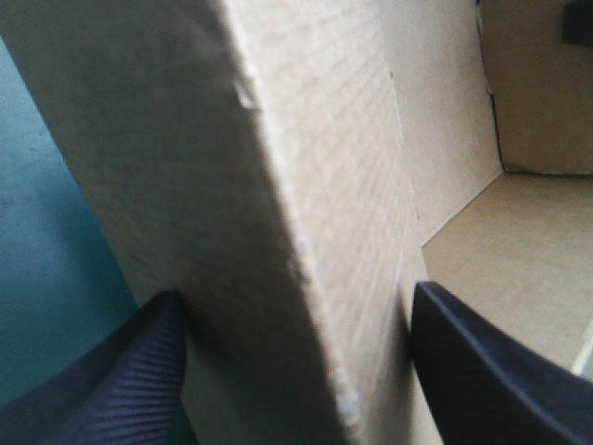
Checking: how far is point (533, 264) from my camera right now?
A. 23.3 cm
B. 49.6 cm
A. 23.3 cm
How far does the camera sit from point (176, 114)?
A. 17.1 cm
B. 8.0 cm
B. 8.0 cm
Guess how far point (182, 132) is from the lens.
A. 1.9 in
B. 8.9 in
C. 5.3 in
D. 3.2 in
D. 3.2 in
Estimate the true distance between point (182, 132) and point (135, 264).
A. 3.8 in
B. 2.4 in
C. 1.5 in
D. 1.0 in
B. 2.4 in
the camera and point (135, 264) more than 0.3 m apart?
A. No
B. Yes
A. No
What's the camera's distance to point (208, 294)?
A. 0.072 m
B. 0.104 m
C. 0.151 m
B. 0.104 m
